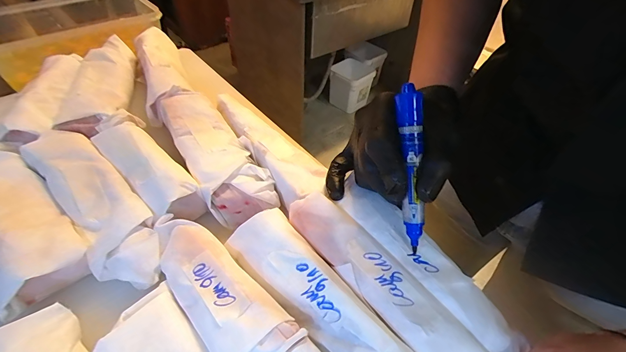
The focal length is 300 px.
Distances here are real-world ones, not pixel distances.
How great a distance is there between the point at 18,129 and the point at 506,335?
18.73 inches

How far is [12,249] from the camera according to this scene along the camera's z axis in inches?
8.81

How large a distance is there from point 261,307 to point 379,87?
6.696 feet

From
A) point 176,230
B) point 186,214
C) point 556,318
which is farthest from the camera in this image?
point 556,318

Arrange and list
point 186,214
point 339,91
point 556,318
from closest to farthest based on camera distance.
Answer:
point 186,214 → point 556,318 → point 339,91

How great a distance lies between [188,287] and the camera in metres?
0.22

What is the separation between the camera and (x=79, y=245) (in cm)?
24.1

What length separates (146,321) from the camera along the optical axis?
21.5 cm

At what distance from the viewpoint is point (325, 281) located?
21.9 cm

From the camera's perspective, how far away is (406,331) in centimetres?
20.6

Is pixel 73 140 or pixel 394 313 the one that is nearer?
pixel 394 313

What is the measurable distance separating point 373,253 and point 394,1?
62.37 inches

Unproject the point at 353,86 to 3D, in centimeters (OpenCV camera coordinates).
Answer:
(24.5, -54.1, 184.2)

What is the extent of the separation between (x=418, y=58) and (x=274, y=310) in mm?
320

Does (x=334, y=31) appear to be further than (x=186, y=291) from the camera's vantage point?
Yes

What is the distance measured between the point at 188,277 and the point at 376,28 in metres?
1.58

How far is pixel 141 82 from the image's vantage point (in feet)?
1.53

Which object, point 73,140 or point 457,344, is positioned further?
point 73,140

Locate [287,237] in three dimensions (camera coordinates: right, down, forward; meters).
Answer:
(-0.020, 0.048, 0.240)

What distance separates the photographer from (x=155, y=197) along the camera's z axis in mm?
273

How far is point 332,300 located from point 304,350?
3.6 centimetres

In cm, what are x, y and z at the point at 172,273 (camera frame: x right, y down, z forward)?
(-11.0, 7.6, 23.7)

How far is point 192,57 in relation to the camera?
21.51 inches
